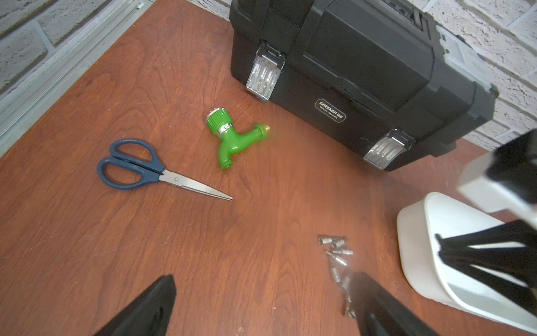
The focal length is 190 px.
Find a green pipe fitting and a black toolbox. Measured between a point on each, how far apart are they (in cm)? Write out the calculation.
Green pipe fitting: pixel (235, 142), depth ≈ 28.8 cm
Black toolbox: pixel (360, 64), depth ≈ 27.0 cm
Offset across the image ≈ 20.9 cm
Depth offset = 28.8 − 27.0 = 1.8 cm
Total distance = √(offset across the image² + depth offset²) = √(20.9² + 1.8²) = 21.0 cm
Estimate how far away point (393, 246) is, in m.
0.335
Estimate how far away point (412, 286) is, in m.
0.300
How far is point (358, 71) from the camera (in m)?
0.278
